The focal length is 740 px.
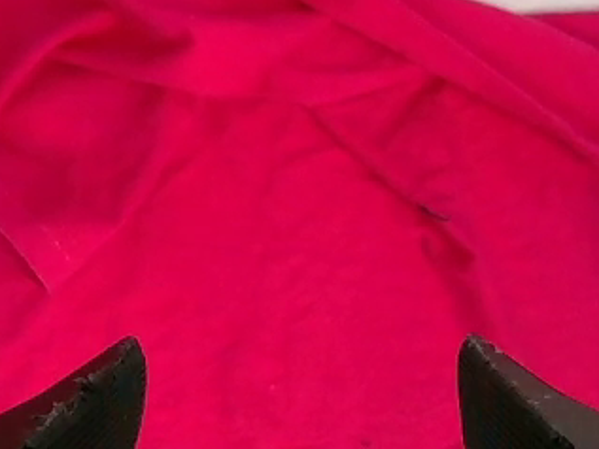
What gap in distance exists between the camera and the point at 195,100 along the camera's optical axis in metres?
0.330

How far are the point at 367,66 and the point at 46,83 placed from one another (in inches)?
5.68

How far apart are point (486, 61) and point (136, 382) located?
0.969 ft

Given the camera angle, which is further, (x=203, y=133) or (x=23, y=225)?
(x=203, y=133)

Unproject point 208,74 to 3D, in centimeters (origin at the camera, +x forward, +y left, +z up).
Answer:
(31.2, 3.8, 6.2)

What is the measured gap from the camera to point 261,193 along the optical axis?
35.6cm

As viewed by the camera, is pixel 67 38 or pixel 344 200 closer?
pixel 67 38

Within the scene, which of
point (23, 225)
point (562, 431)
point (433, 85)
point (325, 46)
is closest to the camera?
point (562, 431)

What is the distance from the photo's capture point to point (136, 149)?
32.0 cm

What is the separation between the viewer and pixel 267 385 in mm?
372

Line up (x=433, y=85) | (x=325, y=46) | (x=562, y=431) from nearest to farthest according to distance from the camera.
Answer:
(x=562, y=431) → (x=325, y=46) → (x=433, y=85)

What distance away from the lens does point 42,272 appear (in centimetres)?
29.4

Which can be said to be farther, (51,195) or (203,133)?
(203,133)

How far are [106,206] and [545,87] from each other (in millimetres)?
242

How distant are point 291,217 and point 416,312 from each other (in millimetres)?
91

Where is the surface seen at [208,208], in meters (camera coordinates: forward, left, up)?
(0.348, 0.042, 0.007)

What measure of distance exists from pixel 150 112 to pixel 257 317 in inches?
4.45

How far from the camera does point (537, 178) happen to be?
41.8 cm

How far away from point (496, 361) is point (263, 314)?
24.5 cm

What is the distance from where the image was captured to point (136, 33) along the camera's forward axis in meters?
0.306

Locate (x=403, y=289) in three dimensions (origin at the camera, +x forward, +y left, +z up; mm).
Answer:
(394, -56, -35)

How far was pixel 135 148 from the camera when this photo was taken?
12.60 inches

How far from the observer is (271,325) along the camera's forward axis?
36.8cm
